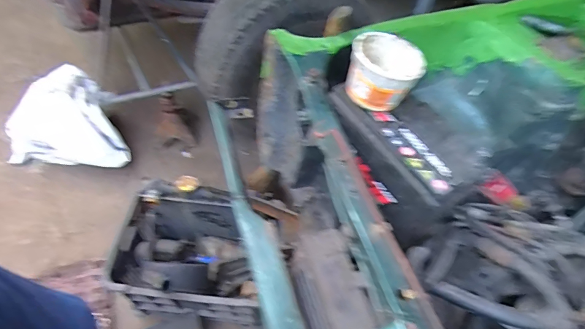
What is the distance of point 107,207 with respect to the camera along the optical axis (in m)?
1.641

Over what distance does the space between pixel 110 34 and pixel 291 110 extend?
1.544m

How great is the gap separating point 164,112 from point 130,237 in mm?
697

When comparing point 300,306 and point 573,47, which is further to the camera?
point 573,47

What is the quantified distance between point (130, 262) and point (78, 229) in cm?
47.8

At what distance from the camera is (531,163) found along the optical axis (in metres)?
0.795

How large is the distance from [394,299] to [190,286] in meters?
0.937

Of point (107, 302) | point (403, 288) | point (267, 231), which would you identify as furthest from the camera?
point (107, 302)

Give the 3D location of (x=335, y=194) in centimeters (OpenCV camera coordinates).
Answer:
(5.8, 4.1, 51.3)

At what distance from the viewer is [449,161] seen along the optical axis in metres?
0.526

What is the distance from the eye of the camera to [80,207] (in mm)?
1685

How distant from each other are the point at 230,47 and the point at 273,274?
1.026 metres

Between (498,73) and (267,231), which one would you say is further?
(498,73)

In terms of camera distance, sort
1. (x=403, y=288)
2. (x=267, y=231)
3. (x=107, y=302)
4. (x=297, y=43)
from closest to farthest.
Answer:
(x=403, y=288) → (x=267, y=231) → (x=297, y=43) → (x=107, y=302)

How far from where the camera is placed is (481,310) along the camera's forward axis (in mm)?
500

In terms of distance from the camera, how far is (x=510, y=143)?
72.2 centimetres

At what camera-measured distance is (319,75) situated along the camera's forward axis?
57.7cm

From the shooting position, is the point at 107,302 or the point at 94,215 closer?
the point at 107,302

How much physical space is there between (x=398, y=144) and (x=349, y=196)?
111 millimetres

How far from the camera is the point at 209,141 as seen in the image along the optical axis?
1869 millimetres

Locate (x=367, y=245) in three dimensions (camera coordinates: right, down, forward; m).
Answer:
(0.091, 0.098, 0.461)

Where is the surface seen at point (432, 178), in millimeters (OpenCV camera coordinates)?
(187, 19, 508)

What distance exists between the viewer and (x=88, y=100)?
5.625 ft
